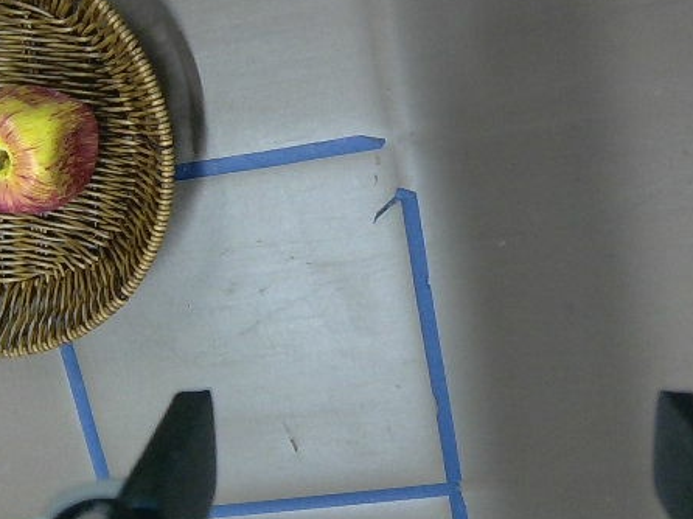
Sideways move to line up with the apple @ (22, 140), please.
left: 18.9 cm

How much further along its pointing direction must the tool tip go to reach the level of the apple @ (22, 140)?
20.5 cm

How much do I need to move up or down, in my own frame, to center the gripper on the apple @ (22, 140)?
up: 1.3 cm

